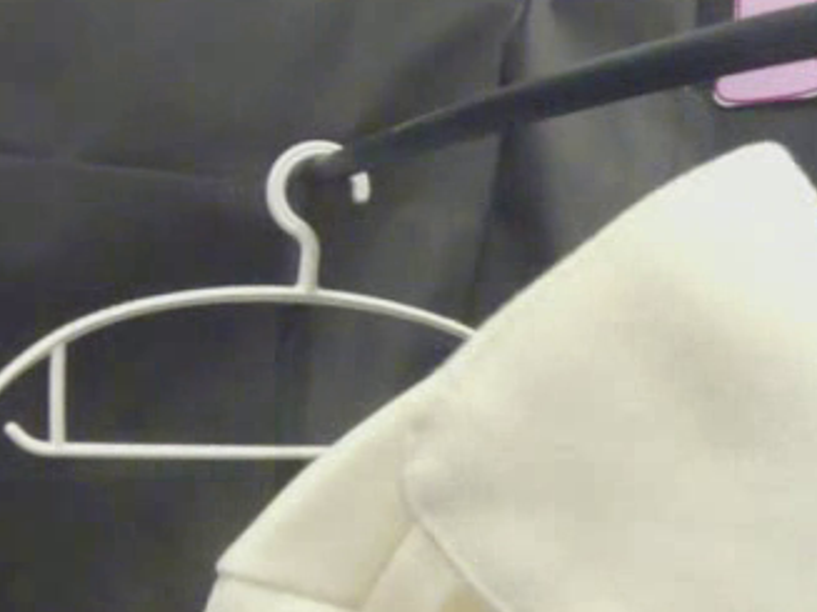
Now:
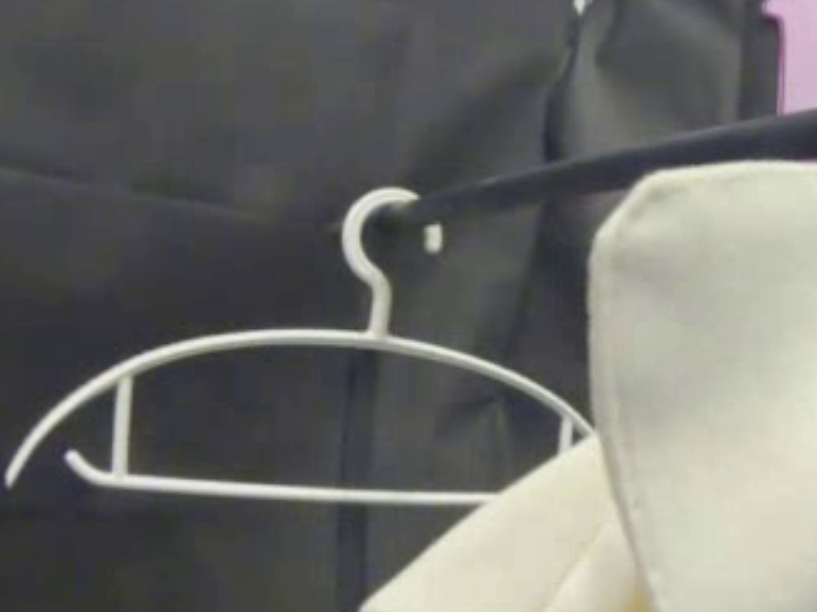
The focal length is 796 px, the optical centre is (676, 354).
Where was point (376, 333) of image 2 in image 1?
[304, 287]
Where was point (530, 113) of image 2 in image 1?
[485, 64]
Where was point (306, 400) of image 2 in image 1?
[242, 359]
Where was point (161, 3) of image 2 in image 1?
out of view
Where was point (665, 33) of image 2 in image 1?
out of view
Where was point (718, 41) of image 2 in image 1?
out of view
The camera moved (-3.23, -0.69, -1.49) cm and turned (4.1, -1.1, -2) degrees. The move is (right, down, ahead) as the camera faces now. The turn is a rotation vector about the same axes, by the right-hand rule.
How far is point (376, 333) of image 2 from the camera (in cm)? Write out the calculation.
Match in image 1: (304, 287)
Lens distortion: too large to triangulate
Depth by eye ≈ 45.1 cm
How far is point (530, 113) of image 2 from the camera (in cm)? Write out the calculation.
Match in image 1: (485, 64)
Lens distortion: too large to triangulate
Depth by eye ≈ 122.0 cm
